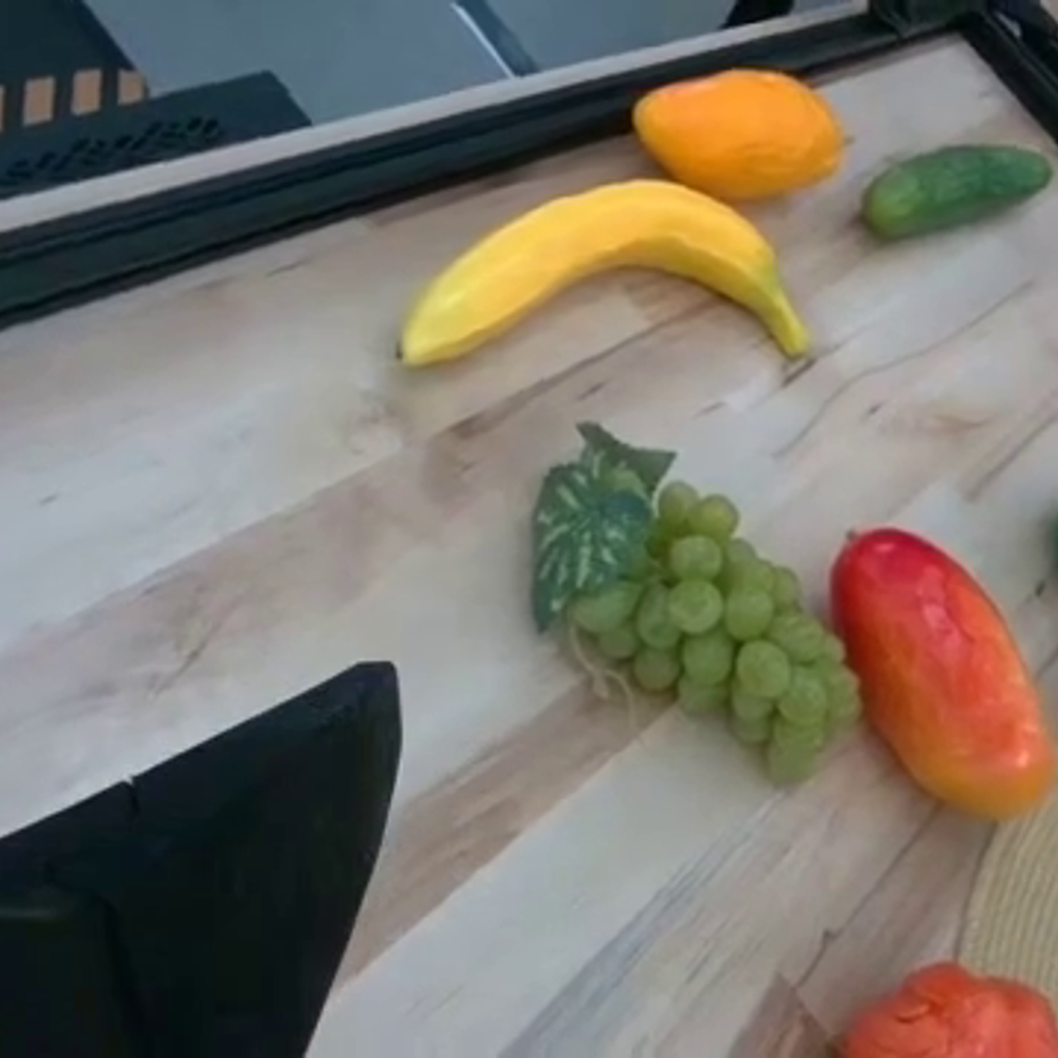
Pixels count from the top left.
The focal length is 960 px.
**Question:** If the cucumber got shoved toward the orange fruit at column 739, row 130, would it move to the right from the camera's view?
**Answer:** no

**Question:** To tow the cucumber closer to the centre of the photo, which side of it should the rope be tied to, right or left?
**Answer:** left

**Question:** If someone blew on the orange fruit at column 739, row 130 from the side facing away from the middle of the photo, which way would it drift in the image, right or left?
**Answer:** left

